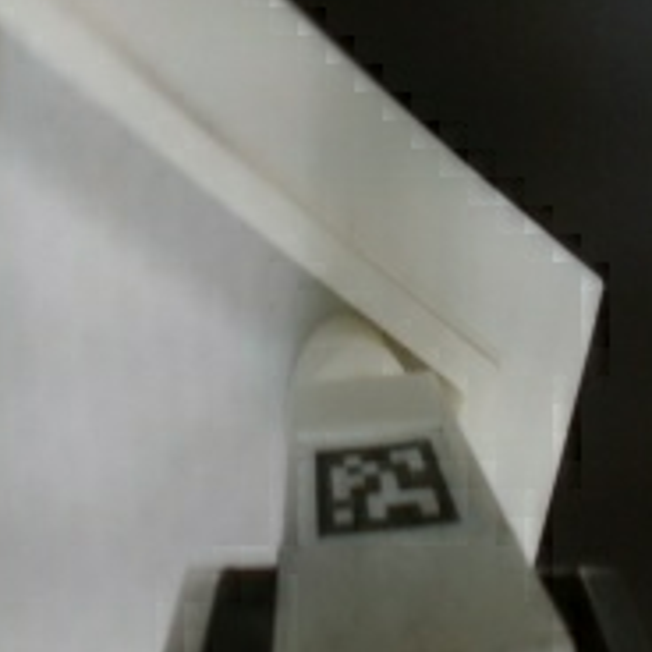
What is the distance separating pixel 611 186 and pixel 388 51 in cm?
7.0

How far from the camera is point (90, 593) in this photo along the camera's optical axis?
0.154m

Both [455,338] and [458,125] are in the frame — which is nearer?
[455,338]

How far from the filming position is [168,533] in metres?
0.155

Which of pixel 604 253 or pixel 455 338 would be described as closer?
pixel 455 338

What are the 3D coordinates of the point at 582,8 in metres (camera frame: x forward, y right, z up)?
(0.155, 0.073, 0.051)

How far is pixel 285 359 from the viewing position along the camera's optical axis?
15.4cm

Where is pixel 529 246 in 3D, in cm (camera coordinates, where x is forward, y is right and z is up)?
(13.2, 4.9, 1.1)

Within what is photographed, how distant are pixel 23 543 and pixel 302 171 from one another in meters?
0.093

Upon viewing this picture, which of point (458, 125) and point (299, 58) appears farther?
point (458, 125)

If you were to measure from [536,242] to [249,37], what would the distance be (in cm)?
7.2

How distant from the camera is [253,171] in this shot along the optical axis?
125 mm

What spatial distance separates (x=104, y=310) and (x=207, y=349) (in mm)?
26

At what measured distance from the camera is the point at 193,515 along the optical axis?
15.5cm

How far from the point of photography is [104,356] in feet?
0.490

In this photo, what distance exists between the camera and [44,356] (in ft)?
0.485

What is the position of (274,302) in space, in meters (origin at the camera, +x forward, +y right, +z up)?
(0.153, -0.014, 0.004)

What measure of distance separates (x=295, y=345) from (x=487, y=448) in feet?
0.175

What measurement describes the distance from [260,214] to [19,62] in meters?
0.065

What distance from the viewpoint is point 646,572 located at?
17.2 centimetres

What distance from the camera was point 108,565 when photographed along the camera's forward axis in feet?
0.506
